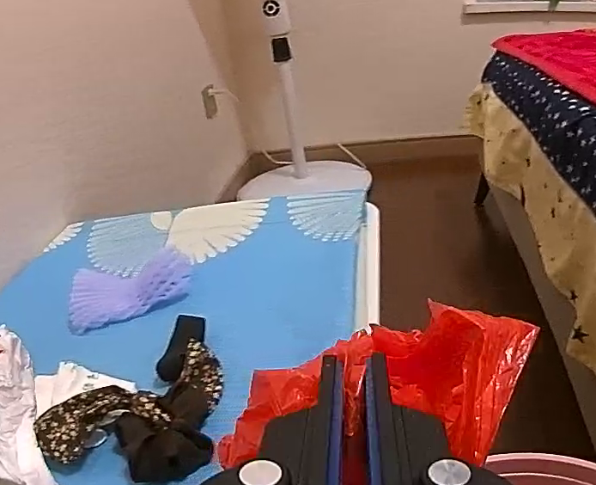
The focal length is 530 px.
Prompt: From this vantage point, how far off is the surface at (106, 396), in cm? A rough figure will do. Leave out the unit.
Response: 37

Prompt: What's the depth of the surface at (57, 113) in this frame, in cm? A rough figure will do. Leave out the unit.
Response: 75

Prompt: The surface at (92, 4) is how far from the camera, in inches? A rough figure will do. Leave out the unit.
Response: 33

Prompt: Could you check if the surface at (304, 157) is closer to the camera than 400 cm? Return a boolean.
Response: True

